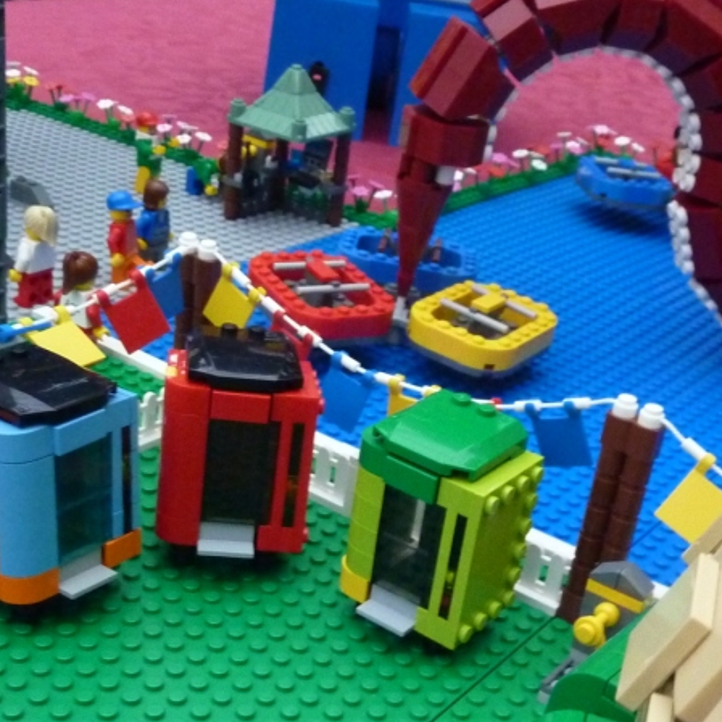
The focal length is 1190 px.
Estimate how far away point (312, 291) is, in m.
0.486
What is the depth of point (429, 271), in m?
0.553
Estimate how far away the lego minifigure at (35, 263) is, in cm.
50.5
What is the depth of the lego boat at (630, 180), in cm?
70.7
